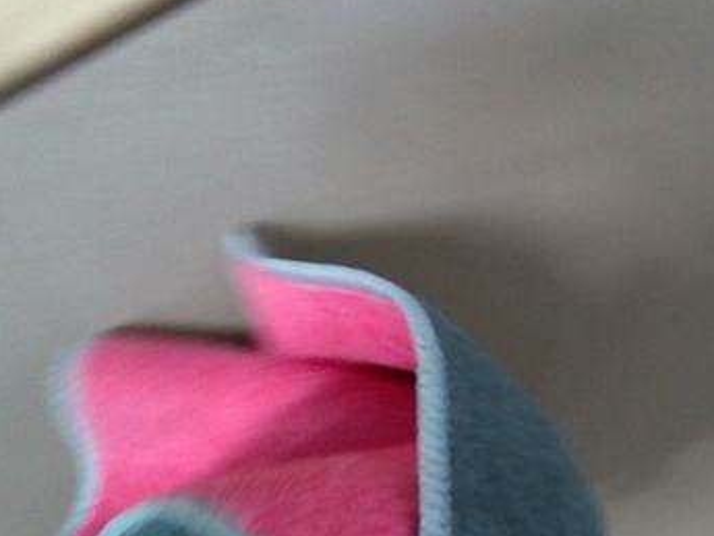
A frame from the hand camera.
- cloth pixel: <352, 462>
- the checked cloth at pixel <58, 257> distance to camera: No checked cloth in view
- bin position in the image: Bin not visible
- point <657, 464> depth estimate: 0.211m
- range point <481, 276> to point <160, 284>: 0.082m
